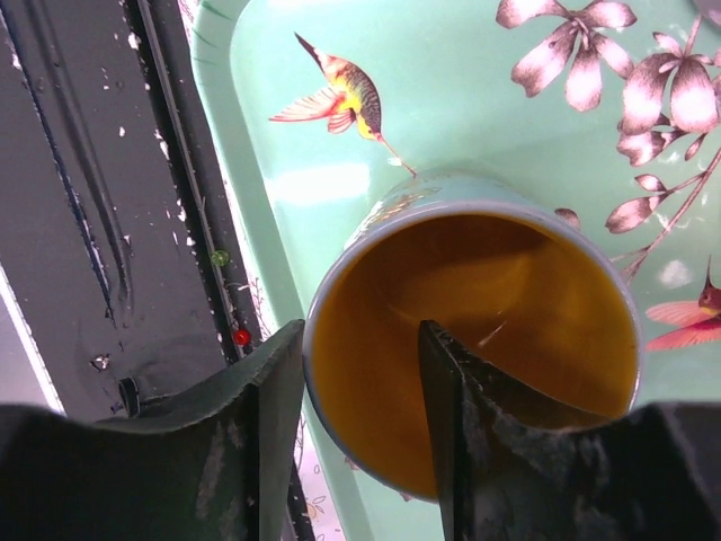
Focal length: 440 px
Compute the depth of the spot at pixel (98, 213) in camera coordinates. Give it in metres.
0.238 m.
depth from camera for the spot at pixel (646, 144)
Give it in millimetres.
194 mm.
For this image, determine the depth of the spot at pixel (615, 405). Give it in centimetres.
10.9 cm.
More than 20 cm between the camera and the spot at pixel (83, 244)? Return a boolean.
True
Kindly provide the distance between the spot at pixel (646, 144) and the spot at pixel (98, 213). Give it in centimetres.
27.4 cm.
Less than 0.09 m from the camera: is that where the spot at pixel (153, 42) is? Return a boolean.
False
